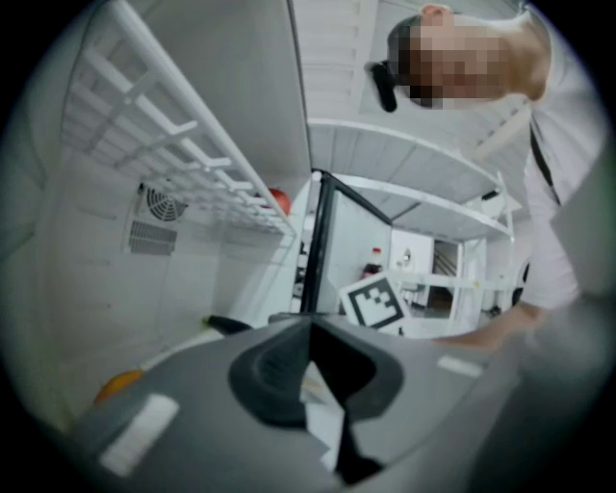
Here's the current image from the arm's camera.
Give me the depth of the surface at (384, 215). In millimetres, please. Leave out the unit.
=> 529
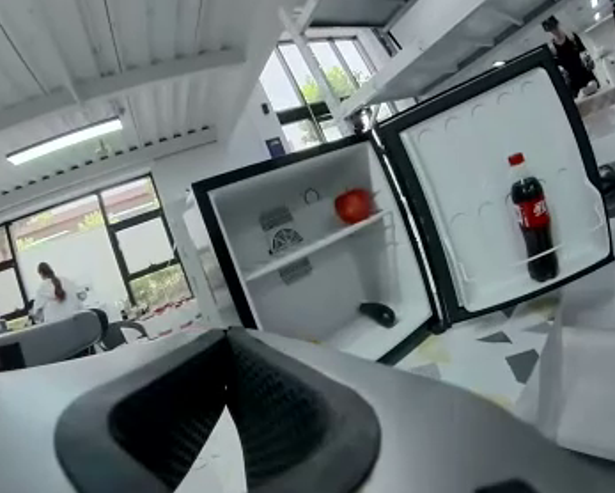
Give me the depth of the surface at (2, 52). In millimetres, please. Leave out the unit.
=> 700
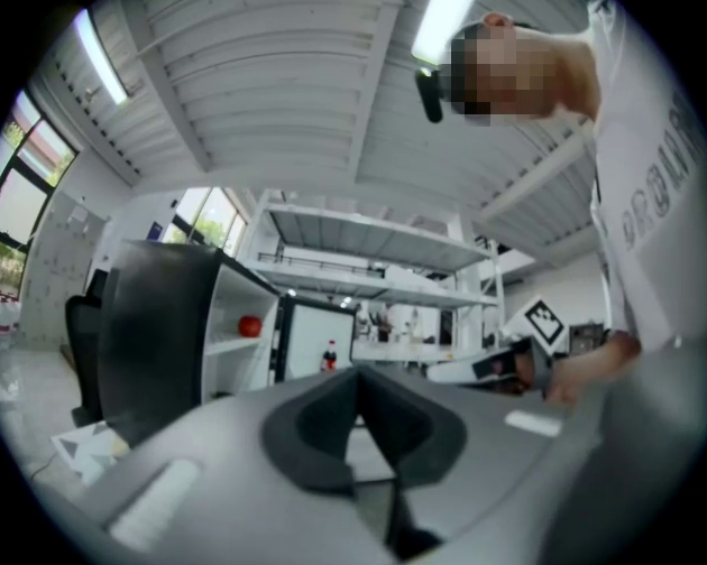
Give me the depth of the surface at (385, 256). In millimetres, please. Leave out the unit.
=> 1645
